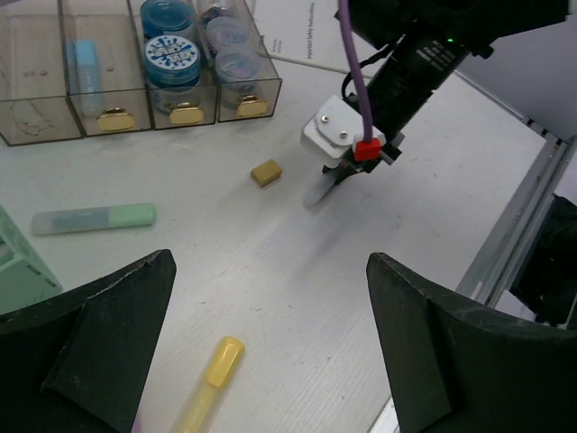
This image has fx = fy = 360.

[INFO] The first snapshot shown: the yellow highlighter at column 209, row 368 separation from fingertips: 21.8 cm.
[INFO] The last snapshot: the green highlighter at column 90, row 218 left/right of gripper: Left.
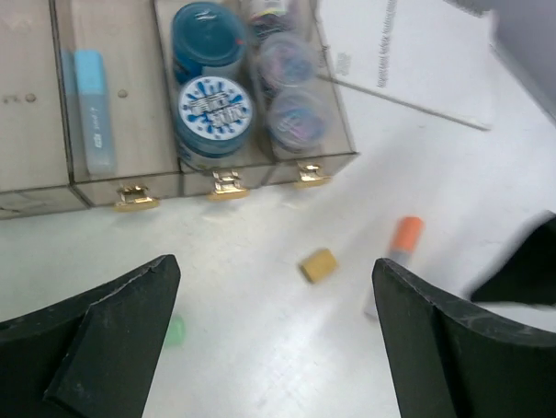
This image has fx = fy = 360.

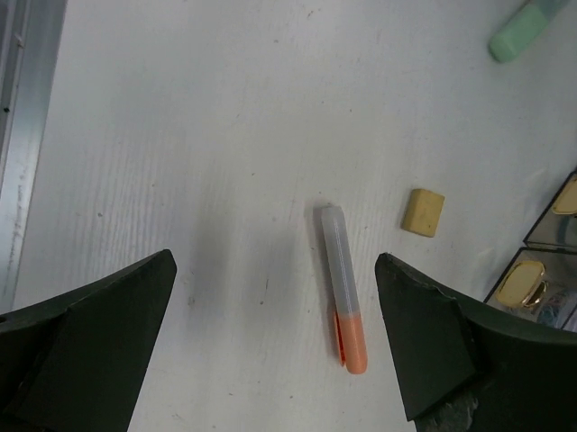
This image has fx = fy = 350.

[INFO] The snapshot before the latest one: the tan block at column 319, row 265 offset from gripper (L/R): Right 3.7 cm.
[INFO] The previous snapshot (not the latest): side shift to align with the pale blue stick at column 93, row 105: Left 17.6 cm.
